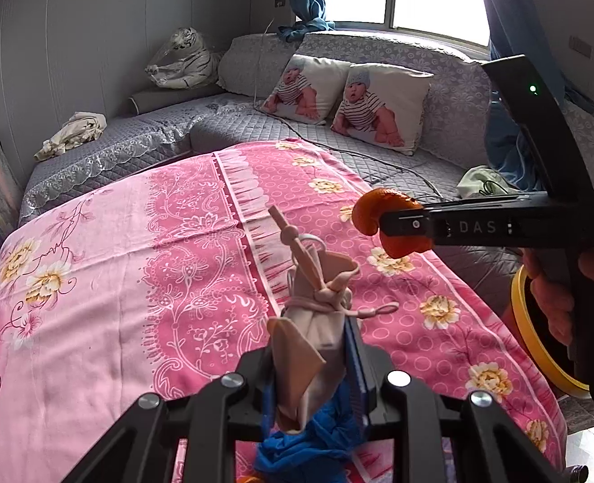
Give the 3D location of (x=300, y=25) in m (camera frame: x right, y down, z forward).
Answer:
(-0.005, -1.414, 1.398)

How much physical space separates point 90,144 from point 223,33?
59.36 inches

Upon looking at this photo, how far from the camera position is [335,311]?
0.12m

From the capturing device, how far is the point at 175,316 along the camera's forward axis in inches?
9.89

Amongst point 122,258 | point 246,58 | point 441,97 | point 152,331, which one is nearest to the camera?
point 152,331

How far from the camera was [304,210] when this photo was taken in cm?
36.7

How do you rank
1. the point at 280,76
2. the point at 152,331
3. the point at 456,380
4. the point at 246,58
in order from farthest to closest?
the point at 246,58 → the point at 280,76 → the point at 152,331 → the point at 456,380

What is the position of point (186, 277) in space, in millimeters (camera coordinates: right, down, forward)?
(-123, 39, 289)

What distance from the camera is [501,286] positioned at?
1.547 ft

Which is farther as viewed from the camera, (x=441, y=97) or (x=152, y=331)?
(x=441, y=97)

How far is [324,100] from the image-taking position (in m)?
1.16

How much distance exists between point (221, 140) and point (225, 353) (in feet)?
3.31

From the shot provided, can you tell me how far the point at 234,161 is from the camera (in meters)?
0.48

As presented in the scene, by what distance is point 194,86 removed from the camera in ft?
5.74

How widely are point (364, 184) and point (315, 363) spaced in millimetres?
440

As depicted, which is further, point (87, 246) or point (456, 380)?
point (87, 246)

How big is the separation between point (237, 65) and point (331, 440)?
85.74 inches

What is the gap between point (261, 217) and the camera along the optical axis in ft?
1.18

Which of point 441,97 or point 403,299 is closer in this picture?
point 403,299

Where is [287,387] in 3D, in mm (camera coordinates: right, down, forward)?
(-4, 53, 91)

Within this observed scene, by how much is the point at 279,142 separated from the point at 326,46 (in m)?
1.15

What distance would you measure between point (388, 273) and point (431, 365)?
111 millimetres

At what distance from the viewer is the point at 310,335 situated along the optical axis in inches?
4.25
